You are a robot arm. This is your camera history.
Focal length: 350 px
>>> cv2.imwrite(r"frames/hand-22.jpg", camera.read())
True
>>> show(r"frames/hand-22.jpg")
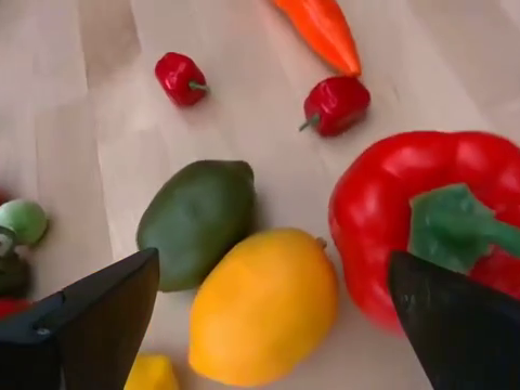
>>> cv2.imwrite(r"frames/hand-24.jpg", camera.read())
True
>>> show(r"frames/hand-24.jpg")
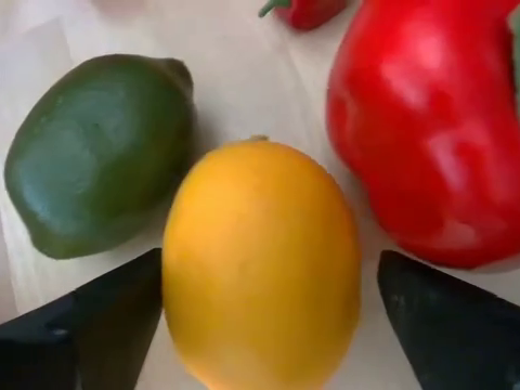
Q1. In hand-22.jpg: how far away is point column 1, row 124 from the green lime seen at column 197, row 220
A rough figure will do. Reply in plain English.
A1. Going straight from the green lime seen at column 197, row 220 to point column 1, row 124 covers 22 cm.

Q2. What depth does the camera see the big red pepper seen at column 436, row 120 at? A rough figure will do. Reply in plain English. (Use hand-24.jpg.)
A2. In camera coordinates, the big red pepper seen at column 436, row 120 has a depth of 7 cm.

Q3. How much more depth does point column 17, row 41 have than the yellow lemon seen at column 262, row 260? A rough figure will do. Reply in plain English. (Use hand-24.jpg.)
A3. The depth gap between the yellow lemon seen at column 262, row 260 and the farther point column 17, row 41 is 9 cm.

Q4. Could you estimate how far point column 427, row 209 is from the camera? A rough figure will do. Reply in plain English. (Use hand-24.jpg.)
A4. The camera sees point column 427, row 209 at a depth of 8 cm.

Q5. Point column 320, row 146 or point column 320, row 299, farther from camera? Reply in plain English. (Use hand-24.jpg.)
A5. Between point column 320, row 146 and point column 320, row 299, the greater distance from the camera belongs to point column 320, row 146.

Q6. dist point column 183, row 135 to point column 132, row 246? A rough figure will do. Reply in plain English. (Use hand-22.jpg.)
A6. In the real scene, point column 183, row 135 and point column 132, row 246 are separated by 8 cm, point to point.

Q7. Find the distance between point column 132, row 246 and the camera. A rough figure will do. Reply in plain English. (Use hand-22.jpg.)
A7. The range from the camera to point column 132, row 246 is 22 cm.

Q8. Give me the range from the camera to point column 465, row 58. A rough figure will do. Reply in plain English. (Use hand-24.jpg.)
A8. Relative to the camera, point column 465, row 58 sits at a depth of 7 cm.

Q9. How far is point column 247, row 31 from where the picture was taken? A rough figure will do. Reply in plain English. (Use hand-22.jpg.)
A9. The distance from the camera to point column 247, row 31 is 27 cm.

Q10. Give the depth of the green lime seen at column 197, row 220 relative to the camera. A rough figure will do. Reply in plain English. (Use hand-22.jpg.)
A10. From where the picture was taken, the green lime seen at column 197, row 220 is about 17 cm away.

